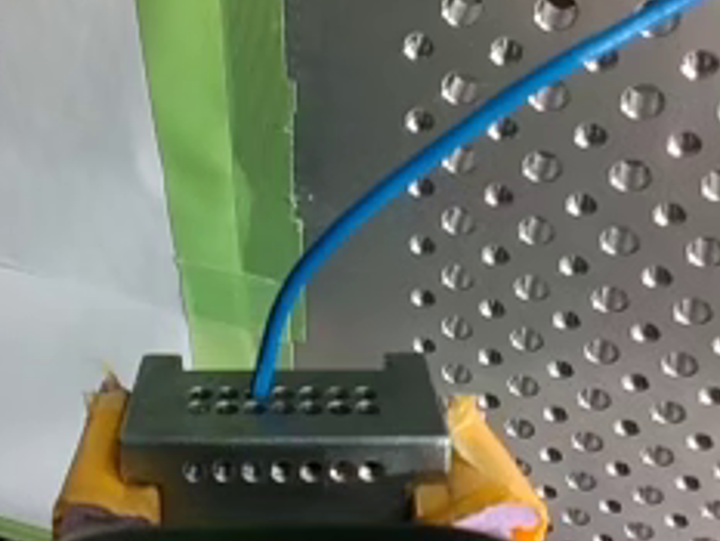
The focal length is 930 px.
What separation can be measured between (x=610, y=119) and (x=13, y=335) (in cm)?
25.5

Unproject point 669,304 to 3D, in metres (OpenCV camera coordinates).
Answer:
(0.080, 0.009, 0.253)

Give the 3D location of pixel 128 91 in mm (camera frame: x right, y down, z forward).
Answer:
(-66, -51, 261)

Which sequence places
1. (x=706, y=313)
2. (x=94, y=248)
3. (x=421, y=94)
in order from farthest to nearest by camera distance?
(x=94, y=248) > (x=706, y=313) > (x=421, y=94)

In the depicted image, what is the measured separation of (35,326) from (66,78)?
0.13m

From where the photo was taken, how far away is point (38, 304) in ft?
1.15

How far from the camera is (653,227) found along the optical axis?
0.24 m

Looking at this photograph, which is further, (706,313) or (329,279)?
(329,279)

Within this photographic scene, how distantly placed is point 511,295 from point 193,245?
0.10m

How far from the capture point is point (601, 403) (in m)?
0.29

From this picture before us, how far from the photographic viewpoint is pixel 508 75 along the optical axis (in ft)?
0.73

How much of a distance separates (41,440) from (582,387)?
10.00 inches

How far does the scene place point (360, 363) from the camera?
0.31 m

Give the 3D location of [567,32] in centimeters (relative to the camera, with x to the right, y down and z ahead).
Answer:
(4.5, -5.2, 21.2)

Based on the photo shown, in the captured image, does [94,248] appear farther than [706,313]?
Yes

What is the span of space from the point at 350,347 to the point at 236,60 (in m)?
0.10

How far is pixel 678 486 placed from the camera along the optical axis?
0.983ft

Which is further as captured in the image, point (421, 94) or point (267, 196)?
point (267, 196)

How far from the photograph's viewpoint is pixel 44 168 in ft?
0.97

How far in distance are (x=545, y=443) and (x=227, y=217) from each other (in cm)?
12.5

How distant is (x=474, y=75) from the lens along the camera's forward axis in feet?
0.74

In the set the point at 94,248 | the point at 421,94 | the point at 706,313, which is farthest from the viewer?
the point at 94,248

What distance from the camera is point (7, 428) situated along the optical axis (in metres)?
0.42
